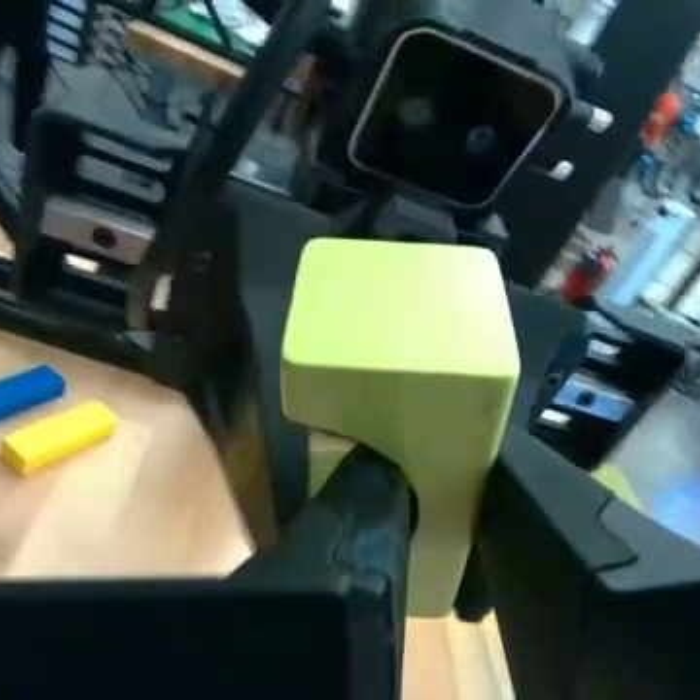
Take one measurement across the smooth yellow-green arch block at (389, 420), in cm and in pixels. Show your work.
Real size ≈ 3.0 cm
Edge pixels: (282, 398), (501, 443)
Size in pixels = sqrt((501 - 282)^2 + (443 - 398)^2) = 224 px
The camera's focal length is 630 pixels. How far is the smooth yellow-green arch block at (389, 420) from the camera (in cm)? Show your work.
Depth = focal length * real size / size in pixels = 630 * 3.0 / 224 = 8.4 cm
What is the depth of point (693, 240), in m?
3.975
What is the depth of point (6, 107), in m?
2.013
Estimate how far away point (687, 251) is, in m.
4.002
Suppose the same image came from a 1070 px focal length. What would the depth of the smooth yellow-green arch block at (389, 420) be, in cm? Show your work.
Depth = focal length * real size / size in pixels = 1070 * 3.0 / 224 = 14.3 cm
